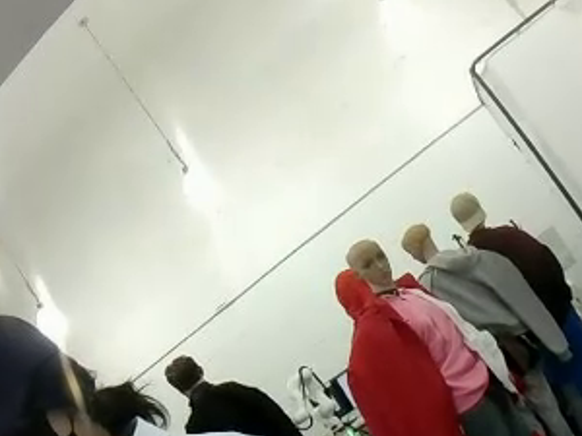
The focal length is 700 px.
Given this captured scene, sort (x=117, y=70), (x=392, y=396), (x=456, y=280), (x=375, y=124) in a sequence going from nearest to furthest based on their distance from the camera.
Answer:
(x=392, y=396) → (x=456, y=280) → (x=375, y=124) → (x=117, y=70)

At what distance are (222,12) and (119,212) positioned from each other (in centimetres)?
221.8

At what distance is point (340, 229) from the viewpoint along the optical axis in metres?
6.35

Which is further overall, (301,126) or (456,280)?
(301,126)

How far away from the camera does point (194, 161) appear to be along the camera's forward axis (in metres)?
6.68

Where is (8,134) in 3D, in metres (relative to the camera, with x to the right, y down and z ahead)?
(-3.064, -0.986, 7.212)

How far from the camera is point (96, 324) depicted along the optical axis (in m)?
7.05

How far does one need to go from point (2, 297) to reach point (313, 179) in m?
3.76

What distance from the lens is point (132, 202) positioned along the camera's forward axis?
686.3 centimetres

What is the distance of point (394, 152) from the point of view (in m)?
6.22

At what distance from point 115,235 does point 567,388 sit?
4878mm

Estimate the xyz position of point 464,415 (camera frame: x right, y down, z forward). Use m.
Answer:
(0.632, 0.706, 2.401)

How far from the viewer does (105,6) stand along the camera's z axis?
6865 mm

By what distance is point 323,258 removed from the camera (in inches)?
252.33

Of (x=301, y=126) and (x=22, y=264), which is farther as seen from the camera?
(x=22, y=264)

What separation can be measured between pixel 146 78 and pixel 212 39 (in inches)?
30.04

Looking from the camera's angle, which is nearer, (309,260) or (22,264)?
(309,260)

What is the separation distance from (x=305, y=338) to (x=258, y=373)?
0.56 metres

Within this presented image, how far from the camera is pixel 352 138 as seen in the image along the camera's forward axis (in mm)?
6312

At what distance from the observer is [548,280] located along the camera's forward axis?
3.33 metres

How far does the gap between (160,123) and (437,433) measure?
5.06 metres

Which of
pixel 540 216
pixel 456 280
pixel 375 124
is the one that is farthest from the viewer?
pixel 375 124

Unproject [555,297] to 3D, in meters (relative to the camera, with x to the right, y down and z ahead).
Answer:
(1.347, 0.377, 3.365)
